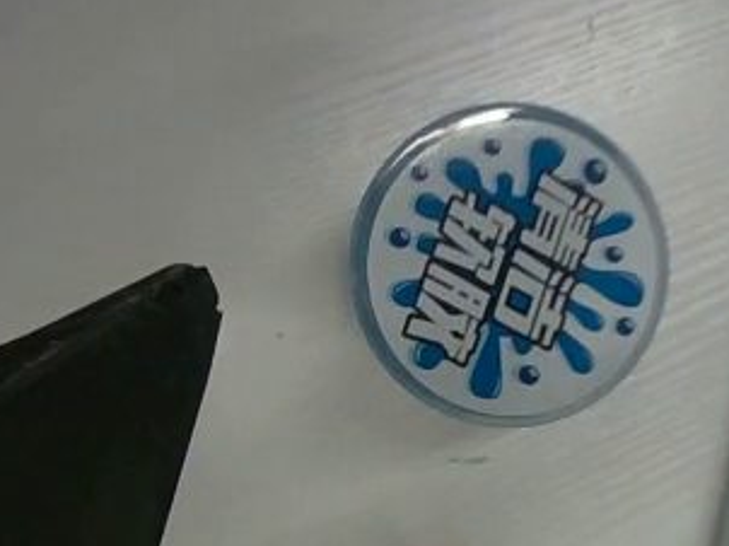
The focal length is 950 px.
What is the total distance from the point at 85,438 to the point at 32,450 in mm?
11

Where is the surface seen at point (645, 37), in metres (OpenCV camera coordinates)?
(0.080, -0.067, 0.257)

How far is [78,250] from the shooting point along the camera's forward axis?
256 millimetres

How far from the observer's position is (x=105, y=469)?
4.81 inches

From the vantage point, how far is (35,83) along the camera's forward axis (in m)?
0.256

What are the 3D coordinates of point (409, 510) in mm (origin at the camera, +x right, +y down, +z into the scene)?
(12, 62, 256)

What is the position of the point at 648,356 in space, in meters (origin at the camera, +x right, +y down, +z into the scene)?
(0.078, 0.023, 0.256)

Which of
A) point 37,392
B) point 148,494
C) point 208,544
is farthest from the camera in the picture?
point 208,544

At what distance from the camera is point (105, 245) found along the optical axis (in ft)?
0.840

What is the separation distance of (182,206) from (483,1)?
9.8 cm

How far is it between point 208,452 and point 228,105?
90 millimetres

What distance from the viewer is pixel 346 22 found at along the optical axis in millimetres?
257

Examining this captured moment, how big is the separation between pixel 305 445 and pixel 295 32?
4.29 inches

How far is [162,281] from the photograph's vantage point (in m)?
0.141

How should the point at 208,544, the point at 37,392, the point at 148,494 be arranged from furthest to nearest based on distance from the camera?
the point at 208,544, the point at 148,494, the point at 37,392

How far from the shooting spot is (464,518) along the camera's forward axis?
256mm

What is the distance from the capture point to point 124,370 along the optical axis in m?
0.126

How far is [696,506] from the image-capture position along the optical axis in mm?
256

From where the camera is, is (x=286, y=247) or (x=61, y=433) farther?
(x=286, y=247)

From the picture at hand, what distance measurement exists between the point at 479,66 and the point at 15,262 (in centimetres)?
12.9

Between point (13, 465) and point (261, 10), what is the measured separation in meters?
0.178

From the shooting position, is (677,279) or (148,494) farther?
(677,279)
